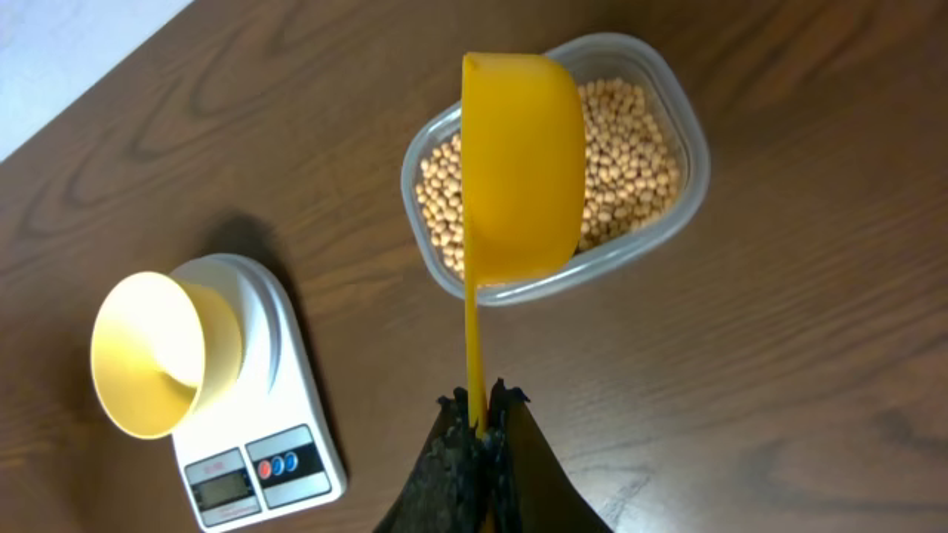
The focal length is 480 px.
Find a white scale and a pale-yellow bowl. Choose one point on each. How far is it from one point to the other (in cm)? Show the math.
White scale: pixel (255, 450), depth ≈ 38.1 cm
Pale-yellow bowl: pixel (166, 333), depth ≈ 38.4 cm
Difference in the image plane ≈ 11.8 cm
Depth difference = 38.4 - 38.1 = 0.3 cm
Distance = sqrt(difference in the image plane^2 + depth difference^2) = sqrt(11.8^2 + 0.3^2) = 11.8 cm
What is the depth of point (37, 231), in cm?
54.3
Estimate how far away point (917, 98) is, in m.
0.258
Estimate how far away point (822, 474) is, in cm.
26.3
